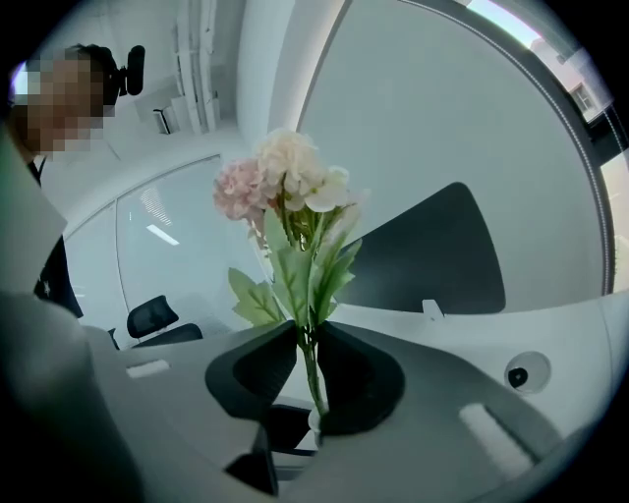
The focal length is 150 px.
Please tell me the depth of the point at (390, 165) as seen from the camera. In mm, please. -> Measured from the camera, the point at (390, 165) is 380 millimetres away.
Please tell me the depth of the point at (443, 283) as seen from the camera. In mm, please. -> Measured from the camera, the point at (443, 283) is 228 millimetres away.
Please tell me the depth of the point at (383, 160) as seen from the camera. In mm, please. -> Measured from the camera, the point at (383, 160) is 391 millimetres away.
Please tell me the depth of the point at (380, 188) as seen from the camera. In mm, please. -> Measured from the camera, the point at (380, 188) is 444 millimetres away.
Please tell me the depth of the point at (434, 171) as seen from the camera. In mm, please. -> Measured from the camera, the point at (434, 171) is 283 millimetres away.
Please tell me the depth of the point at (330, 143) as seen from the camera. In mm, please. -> Measured from the camera, the point at (330, 143) is 542 millimetres away.
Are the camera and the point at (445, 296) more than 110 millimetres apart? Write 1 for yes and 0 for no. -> 1
